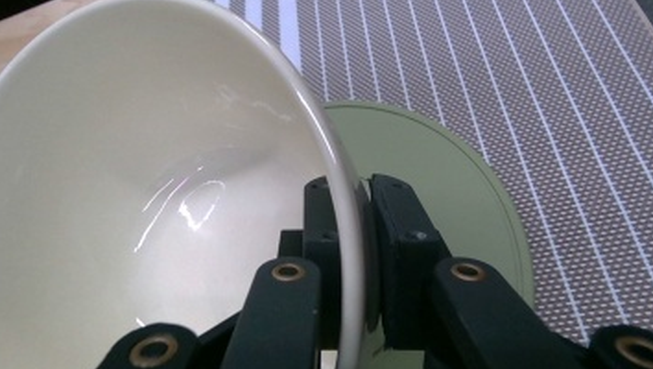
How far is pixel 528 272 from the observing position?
13.9 cm

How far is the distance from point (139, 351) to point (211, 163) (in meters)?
0.12

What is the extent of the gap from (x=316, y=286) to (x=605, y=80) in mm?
163

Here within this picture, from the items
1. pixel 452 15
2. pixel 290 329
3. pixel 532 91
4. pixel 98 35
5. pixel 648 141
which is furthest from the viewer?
pixel 452 15

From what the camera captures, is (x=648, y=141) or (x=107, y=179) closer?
(x=648, y=141)

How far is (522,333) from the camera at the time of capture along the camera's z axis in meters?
0.06

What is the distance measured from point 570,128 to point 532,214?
0.133 ft

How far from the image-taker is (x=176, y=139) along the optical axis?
6.70 inches

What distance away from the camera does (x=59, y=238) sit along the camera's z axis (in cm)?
16.8

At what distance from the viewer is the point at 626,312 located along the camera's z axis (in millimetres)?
130

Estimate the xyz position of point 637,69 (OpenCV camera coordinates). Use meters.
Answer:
(0.125, -0.047, 0.162)

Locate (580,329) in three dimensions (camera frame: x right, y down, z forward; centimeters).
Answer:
(8.3, 4.8, 13.2)

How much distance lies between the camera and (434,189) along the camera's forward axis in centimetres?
16.1

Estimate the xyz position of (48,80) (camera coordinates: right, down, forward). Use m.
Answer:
(-0.099, -0.037, 0.140)

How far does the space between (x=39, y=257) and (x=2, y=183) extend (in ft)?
0.11

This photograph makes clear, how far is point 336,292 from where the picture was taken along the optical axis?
7.7 centimetres

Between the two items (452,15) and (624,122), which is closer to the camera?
(624,122)

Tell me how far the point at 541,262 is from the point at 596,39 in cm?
10.3

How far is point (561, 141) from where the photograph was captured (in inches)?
6.26

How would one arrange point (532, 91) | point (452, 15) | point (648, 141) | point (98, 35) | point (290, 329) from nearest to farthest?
point (290, 329) → point (98, 35) → point (648, 141) → point (532, 91) → point (452, 15)

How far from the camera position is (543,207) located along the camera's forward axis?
15.1cm

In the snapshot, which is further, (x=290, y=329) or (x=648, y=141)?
(x=648, y=141)
